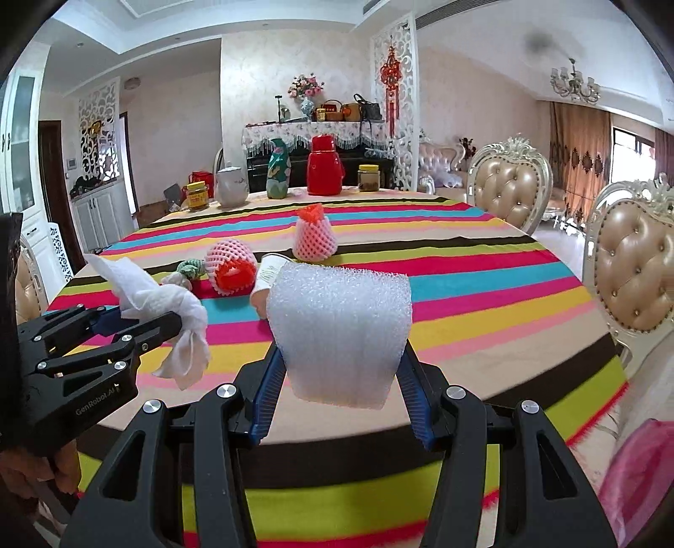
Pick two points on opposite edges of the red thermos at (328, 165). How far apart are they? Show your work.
Real size ≈ 14.0 cm
Edge pixels: (306, 165), (343, 165)
Size in the image = 343 - 306 = 37 px
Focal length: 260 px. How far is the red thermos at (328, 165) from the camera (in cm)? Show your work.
Distance = focal length * real size / size in the image = 260 * 14.0 / 37 = 98.4 cm
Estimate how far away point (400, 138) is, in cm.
241.5
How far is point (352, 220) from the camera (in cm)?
67.5
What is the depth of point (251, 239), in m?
0.577
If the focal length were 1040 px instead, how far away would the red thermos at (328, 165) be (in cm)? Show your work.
Distance = focal length * real size / size in the image = 1040 * 14.0 / 37 = 393.5 cm
